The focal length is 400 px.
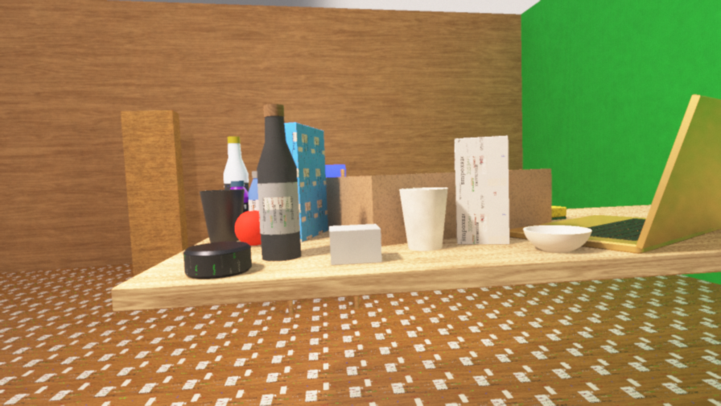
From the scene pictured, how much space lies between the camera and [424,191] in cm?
60.1

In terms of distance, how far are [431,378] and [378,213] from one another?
3.532 feet

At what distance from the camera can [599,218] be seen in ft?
2.709

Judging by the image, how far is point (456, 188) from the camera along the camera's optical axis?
0.656 m

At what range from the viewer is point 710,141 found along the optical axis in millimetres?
538

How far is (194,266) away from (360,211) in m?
0.310

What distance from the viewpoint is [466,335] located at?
6.150 feet

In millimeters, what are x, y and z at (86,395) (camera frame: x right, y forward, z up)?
(-1015, 1469, -714)

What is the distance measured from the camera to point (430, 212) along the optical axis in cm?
60.8

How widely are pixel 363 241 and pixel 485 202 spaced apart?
0.761 ft

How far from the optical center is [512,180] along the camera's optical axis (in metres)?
0.771

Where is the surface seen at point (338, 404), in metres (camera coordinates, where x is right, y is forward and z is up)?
(-0.075, 1.347, -0.685)

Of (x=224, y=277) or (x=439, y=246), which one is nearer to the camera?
(x=224, y=277)

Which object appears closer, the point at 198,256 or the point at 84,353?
the point at 198,256

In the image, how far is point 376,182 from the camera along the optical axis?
0.664m

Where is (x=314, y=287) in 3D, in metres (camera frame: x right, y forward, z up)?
(-0.057, 0.491, -0.105)

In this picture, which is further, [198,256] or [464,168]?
[464,168]

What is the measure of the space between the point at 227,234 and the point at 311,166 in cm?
21.2

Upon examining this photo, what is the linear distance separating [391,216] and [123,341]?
1904 millimetres

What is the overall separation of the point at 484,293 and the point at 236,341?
4.945 ft

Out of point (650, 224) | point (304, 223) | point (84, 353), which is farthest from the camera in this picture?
point (84, 353)

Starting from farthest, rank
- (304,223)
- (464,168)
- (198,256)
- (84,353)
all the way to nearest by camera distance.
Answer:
(84,353)
(304,223)
(464,168)
(198,256)

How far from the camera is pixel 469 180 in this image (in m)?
0.651
